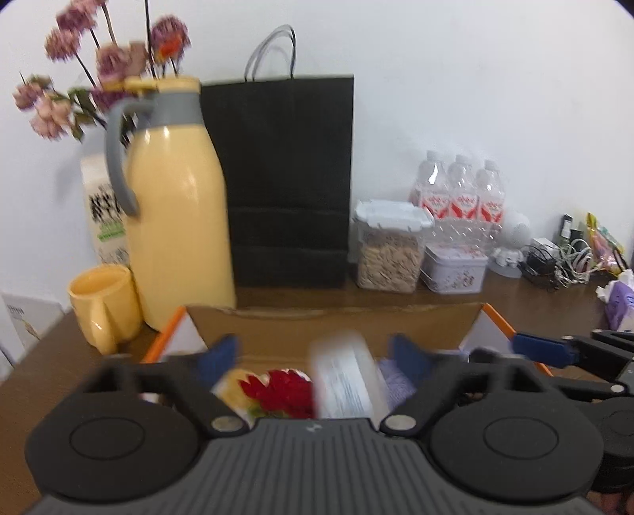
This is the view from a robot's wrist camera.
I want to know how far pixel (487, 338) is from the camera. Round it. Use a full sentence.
The camera is separated from pixel (487, 338) by 11 in.
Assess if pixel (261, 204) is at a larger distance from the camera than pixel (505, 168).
No
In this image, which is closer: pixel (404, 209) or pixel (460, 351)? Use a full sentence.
Pixel (404, 209) and pixel (460, 351) differ in depth, and the closer of them is pixel (460, 351).
